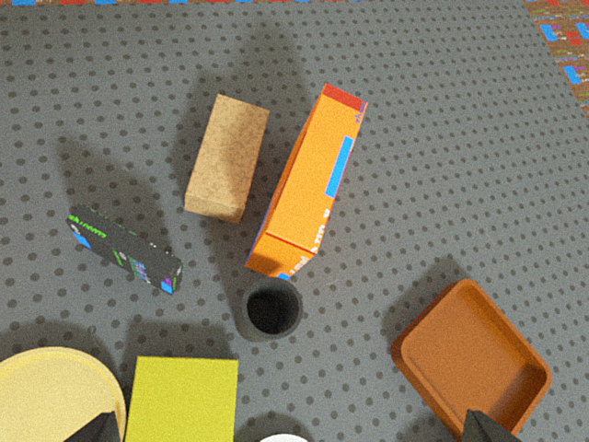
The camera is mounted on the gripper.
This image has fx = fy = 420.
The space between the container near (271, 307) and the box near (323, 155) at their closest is 1.4 centimetres.
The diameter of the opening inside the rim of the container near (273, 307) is 3.4 centimetres.
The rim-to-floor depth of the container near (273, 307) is 5.5 centimetres.
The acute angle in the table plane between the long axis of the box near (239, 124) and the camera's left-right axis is 79°.
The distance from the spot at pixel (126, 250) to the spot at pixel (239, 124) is 13.7 centimetres.
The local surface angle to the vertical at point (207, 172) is 90°.
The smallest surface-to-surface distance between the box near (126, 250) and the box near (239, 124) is 4.9 centimetres.
